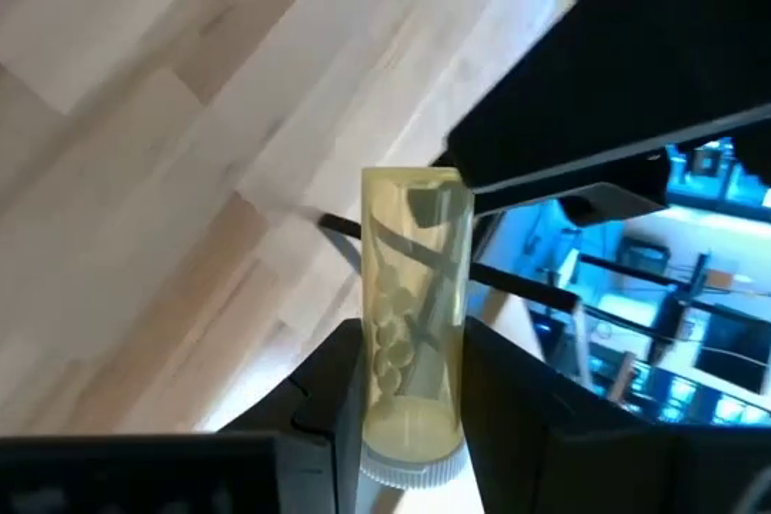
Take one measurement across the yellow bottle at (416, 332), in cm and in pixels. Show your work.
Physical span ~ 7.0 cm
Edges: (416, 167), (416, 487)
Span in pixels = 487 - 167 = 320 px
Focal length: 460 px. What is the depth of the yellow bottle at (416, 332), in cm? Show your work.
Distance from the camera = focal length * physical span / span in pixels = 460 * 7.0 / 320 = 10.1 cm
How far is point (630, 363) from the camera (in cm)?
294.8
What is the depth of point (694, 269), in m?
3.274
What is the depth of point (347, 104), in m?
0.321
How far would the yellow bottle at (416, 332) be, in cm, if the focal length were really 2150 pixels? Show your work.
Distance from the camera = focal length * physical span / span in pixels = 2150 * 7.0 / 320 = 47.0 cm
